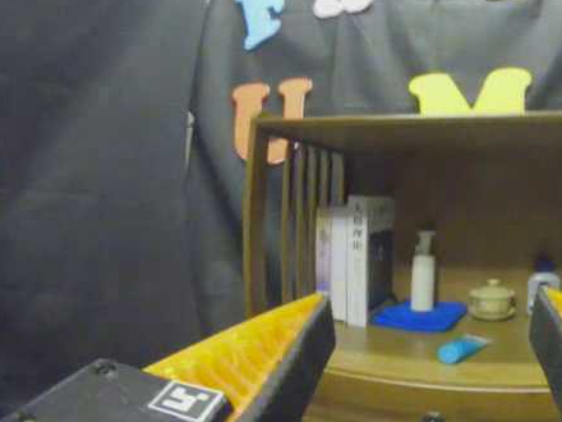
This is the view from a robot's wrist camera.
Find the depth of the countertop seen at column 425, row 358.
Looks like 562 millimetres.
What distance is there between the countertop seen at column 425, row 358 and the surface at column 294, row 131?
Straight line: 451 millimetres.
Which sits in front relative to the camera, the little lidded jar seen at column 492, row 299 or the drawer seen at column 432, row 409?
The closer one is the drawer.
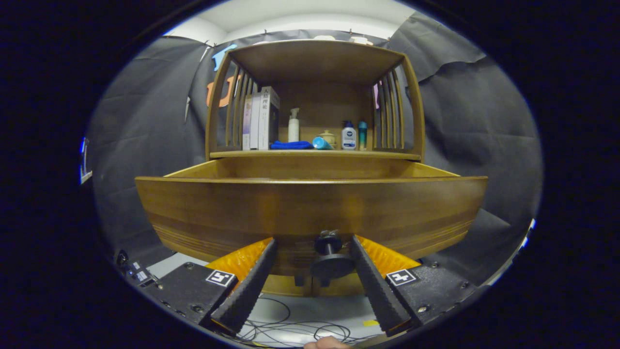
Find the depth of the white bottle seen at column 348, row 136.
Looks like 628 millimetres.
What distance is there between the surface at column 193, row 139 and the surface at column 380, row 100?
Straight line: 1280 millimetres.
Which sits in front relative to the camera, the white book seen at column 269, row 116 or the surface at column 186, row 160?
The closer one is the white book seen at column 269, row 116.
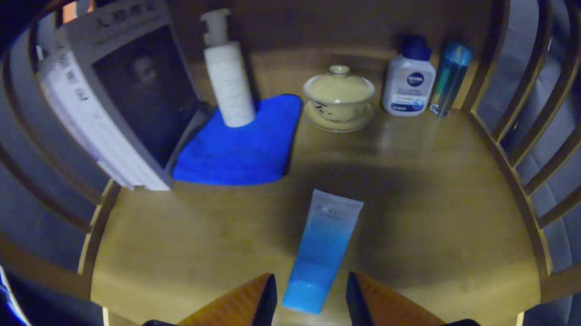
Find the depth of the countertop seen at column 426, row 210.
Looks like 194 millimetres.
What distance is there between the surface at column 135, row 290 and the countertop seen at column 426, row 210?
Straight line: 318 millimetres.
